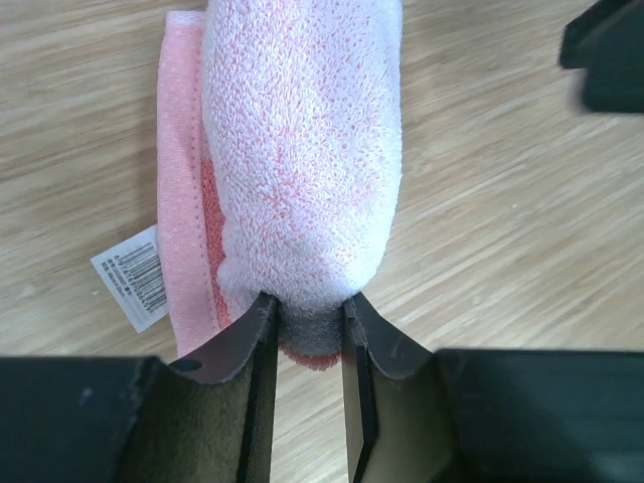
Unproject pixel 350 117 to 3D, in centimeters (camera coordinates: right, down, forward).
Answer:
(0.8, -3.7, 11.4)

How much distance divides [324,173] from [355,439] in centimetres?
7.0

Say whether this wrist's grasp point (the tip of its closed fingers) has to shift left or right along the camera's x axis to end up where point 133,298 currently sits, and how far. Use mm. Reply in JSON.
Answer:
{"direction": "left", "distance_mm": 70}

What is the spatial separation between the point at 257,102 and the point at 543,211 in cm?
18.9

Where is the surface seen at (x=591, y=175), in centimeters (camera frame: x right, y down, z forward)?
(16.4, -4.2, 23.9)

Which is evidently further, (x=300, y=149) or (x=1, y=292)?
(x=1, y=292)

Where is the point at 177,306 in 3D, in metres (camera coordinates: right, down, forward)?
(-0.054, 0.023, 0.146)

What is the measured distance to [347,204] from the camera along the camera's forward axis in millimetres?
117

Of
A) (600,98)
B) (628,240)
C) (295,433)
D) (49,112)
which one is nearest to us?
(600,98)

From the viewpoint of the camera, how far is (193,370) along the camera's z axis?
0.240 feet

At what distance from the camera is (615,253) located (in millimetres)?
256

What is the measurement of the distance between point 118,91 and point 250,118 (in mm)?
64

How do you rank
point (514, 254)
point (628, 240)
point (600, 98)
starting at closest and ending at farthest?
point (600, 98) < point (514, 254) < point (628, 240)

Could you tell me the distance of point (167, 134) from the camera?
0.462ft

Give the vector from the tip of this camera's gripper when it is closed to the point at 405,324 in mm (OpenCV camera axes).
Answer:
(45, 23, 51)

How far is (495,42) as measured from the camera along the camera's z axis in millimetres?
201

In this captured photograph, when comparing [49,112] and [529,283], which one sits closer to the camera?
[49,112]

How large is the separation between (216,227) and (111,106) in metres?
0.06

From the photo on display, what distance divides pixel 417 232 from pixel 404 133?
1.91 inches

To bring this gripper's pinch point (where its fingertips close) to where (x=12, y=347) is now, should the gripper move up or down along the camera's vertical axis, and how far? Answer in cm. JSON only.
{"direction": "down", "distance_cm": 1.9}

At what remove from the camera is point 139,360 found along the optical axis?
0.04 meters

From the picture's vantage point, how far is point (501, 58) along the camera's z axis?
0.20 m

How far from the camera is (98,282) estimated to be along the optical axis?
5.75 inches

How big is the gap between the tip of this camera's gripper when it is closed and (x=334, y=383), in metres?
0.06

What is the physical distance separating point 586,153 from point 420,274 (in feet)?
0.44

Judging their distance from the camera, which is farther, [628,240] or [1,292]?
[628,240]

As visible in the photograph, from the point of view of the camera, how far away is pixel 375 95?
0.12 m
